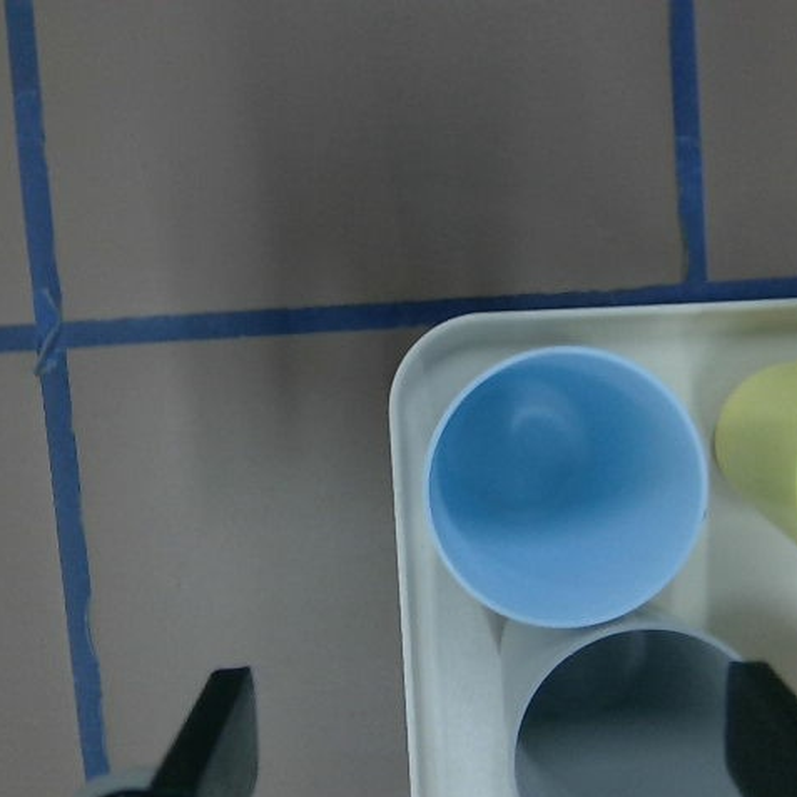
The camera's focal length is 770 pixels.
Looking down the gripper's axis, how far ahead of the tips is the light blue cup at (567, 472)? Approximately 127 mm
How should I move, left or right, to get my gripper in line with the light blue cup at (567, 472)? Right
